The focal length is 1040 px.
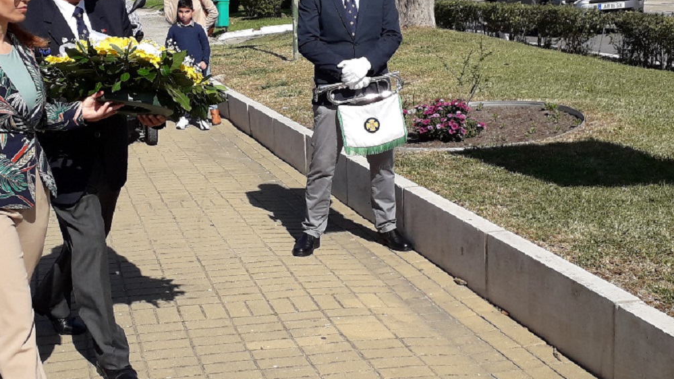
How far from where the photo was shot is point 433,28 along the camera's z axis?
17845 mm

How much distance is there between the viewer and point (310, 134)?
29.7 ft

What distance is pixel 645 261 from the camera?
16.8ft

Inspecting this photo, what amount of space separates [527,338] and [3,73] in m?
2.82

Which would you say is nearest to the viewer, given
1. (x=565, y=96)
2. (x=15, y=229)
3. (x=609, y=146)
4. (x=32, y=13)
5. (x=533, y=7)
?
(x=15, y=229)

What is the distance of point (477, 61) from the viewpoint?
13298 mm

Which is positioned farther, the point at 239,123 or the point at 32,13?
the point at 239,123

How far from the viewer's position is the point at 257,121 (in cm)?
1118

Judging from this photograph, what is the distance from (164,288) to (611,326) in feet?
8.38

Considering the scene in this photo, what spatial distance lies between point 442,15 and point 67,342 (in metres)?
15.9

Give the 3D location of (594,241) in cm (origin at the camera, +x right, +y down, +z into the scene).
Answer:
(132, 26, 550)

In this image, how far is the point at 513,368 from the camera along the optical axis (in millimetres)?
4740

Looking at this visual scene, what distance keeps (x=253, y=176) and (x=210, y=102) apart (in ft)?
16.6

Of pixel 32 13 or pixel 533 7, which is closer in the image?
pixel 32 13

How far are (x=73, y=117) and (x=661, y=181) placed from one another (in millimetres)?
4210

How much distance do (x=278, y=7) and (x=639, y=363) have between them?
27881 mm

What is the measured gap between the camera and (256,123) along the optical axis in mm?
11217

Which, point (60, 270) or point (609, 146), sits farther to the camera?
point (609, 146)

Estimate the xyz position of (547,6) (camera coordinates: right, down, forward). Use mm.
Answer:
(3223, -2820, 16089)

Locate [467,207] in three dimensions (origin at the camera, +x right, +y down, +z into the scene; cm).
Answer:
(78, 11, 638)

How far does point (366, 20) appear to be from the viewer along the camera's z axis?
20.3 feet

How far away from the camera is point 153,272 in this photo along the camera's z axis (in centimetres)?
619

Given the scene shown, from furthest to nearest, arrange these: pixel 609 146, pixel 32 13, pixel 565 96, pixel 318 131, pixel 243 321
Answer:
pixel 565 96
pixel 609 146
pixel 318 131
pixel 243 321
pixel 32 13
